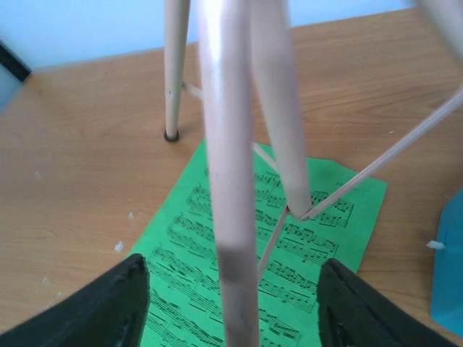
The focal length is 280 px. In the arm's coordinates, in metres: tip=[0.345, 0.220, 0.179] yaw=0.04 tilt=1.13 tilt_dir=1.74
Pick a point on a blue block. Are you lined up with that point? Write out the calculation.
Blue block: at (447, 278)
Spot straight below the gripper: (235, 268)
Error right in the picture ≈ 0.112 m
Error up in the picture ≈ 0.026 m (measured parallel to the ground, though from here the point appears below the landing spot)
Picture right, in the arm's axes = (cos(yaw), sin(yaw)) = (cos(0.04), sin(0.04)) = (0.999, 0.040)
Picture up, in the arm's axes = (-sin(yaw), cos(yaw)) = (-0.040, 0.999)
Move = error right × picture right + error up × picture up = 0.112 × (0.999, 0.040) + 0.026 × (-0.040, 0.999) = (0.111, 0.030) m
New position = tip + move = (0.345, 0.220) + (0.111, 0.030) = (0.456, 0.250) m
Length of the move = √(0.111² + 0.030²) = 0.115 m
Lined up (within 0.02 m)? 0.115 ≥ 0.02, so no
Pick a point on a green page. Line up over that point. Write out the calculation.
Green page: at (177, 246)
Spot straight below the gripper: (235, 268)
Error right in the picture ≈ -0.110 m
Error up in the picture ≈ 0.081 m
Picture right, in the arm's axes = (cos(yaw), sin(yaw)) = (cos(0.04), sin(0.04)) = (0.999, 0.040)
Picture up, in the arm's axes = (-sin(yaw), cos(yaw)) = (-0.040, 0.999)
Move = error right × picture right + error up × picture up = -0.110 × (0.999, 0.040) + 0.081 × (-0.040, 0.999) = (-0.113, 0.077) m
New position = tip + move = (0.345, 0.220) + (-0.113, 0.077) = (0.232, 0.297) m
Length of the move = √((-0.113)² + 0.077²) = 0.137 m
Already lined up (within 0.02 m)? 0.137 ≥ 0.02, so no
